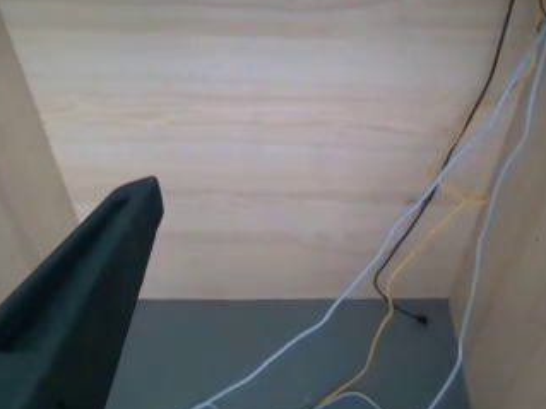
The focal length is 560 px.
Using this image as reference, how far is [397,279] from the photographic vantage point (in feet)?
3.718

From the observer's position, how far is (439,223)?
39.96 inches

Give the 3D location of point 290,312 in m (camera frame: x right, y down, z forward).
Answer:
(0.036, 0.223, 1.155)

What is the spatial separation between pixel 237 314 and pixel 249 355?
0.092 meters

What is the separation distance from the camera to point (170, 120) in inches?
34.37

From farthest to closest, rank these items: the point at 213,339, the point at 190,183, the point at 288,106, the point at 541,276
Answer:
the point at 213,339 > the point at 190,183 > the point at 288,106 > the point at 541,276

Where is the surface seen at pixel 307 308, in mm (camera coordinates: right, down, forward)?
(71, 217, 1157)

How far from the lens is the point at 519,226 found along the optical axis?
0.828 m

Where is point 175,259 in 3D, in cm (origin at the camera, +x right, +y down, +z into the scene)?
(-18.1, 10.7, 110.0)

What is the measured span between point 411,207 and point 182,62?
0.458 metres

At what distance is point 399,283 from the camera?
114.3 cm

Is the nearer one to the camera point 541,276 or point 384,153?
point 541,276

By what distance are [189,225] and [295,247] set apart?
19.7 centimetres

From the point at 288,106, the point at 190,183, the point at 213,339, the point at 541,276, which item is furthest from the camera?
the point at 213,339

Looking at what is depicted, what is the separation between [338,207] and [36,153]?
18.73 inches

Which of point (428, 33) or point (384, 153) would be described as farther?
point (384, 153)

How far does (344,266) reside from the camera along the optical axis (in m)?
1.109

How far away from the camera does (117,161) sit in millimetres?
934

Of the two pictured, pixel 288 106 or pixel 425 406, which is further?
pixel 425 406

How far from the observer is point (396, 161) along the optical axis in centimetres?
91.8

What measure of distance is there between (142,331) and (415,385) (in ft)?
1.767

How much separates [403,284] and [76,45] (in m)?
0.737

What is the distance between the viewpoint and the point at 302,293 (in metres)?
1.171
